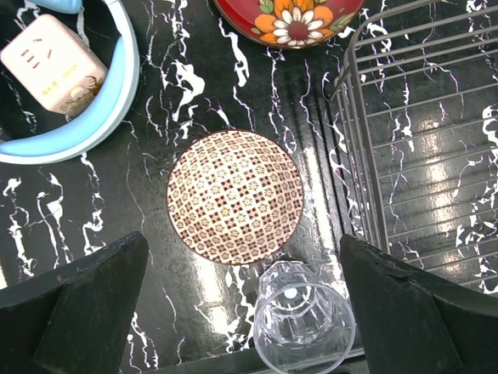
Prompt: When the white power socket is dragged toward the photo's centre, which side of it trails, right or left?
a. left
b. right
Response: a.

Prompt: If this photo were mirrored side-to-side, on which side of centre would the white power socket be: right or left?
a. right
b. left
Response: a.

